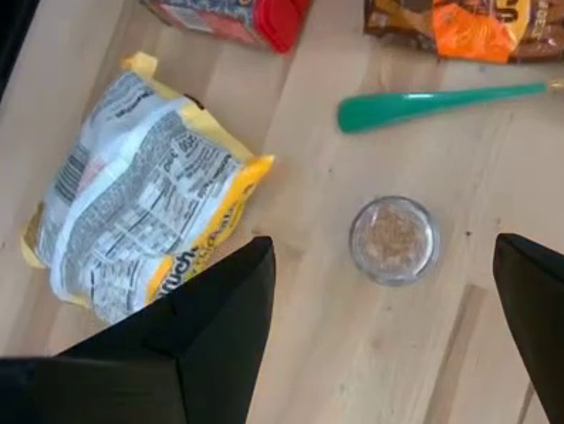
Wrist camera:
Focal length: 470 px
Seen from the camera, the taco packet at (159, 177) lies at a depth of 0.233 m.
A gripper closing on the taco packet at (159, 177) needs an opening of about 0.092 m.
